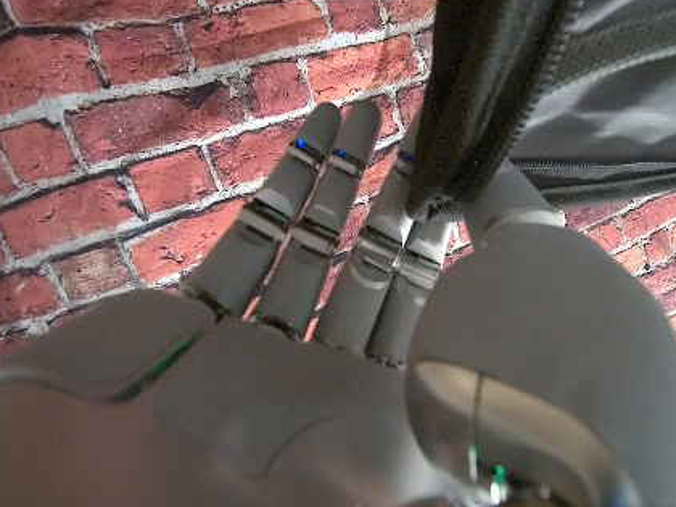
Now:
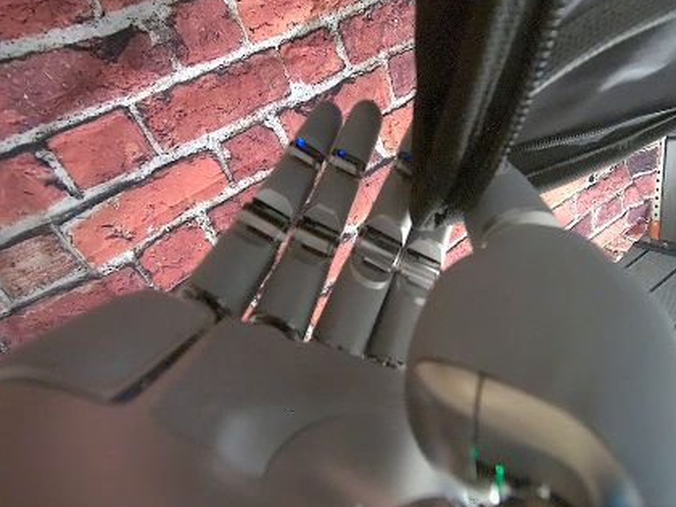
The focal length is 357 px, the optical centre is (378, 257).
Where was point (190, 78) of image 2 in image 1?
[258, 127]
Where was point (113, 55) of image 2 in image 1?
[197, 103]
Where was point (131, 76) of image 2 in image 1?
[207, 121]
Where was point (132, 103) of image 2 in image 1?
[205, 144]
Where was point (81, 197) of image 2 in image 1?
[146, 219]
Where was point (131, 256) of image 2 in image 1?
[177, 278]
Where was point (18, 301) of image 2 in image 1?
[76, 303]
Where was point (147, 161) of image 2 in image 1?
[207, 195]
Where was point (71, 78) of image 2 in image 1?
[159, 118]
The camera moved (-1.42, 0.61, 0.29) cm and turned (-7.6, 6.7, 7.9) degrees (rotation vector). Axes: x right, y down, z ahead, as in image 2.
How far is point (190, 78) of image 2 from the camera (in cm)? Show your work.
In image 1: (258, 127)
Lens distortion: small, but non-square pixels can throw off triangulation
Depth by eye ≈ 43.6 cm
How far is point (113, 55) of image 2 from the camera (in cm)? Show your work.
In image 1: (197, 103)
Lens distortion: small, but non-square pixels can throw off triangulation
Depth by eye ≈ 39.1 cm
